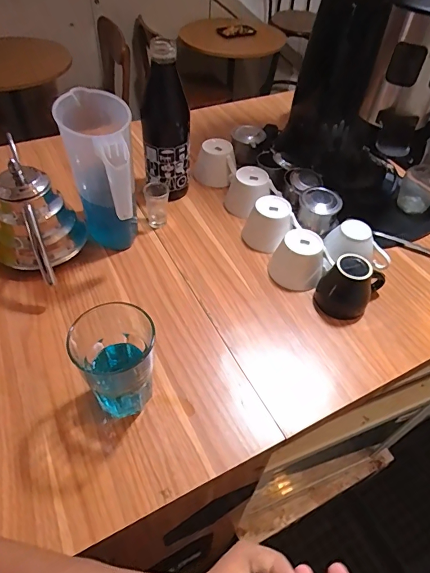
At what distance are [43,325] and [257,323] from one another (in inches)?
11.99

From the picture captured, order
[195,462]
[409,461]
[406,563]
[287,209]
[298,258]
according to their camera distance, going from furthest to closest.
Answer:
[409,461] > [406,563] > [287,209] > [298,258] > [195,462]

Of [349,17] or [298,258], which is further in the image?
[349,17]

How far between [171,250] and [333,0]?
19.91 inches

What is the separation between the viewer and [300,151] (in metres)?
0.84

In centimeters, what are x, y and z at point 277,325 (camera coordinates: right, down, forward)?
(9.2, 5.7, 58.1)

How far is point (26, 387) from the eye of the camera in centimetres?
50.3

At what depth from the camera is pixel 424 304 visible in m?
0.63

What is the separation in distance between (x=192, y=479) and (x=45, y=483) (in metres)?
0.16

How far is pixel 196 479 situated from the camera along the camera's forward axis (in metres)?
0.44

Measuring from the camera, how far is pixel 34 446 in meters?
0.45

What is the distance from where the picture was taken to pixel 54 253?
59.5 centimetres

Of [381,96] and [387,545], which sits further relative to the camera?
[387,545]

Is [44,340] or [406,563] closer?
[44,340]

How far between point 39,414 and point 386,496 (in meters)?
1.33

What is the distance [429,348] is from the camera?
57.3 centimetres

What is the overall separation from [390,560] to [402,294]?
3.583 ft

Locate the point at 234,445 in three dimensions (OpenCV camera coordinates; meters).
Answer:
(0.023, 0.187, 0.467)

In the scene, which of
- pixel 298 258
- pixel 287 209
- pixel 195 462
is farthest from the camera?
pixel 287 209

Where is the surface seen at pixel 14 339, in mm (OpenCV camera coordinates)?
(-274, 73, 542)

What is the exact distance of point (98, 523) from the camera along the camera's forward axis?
40.6 centimetres

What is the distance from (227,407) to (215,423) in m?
0.03

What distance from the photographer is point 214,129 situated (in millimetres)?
1032
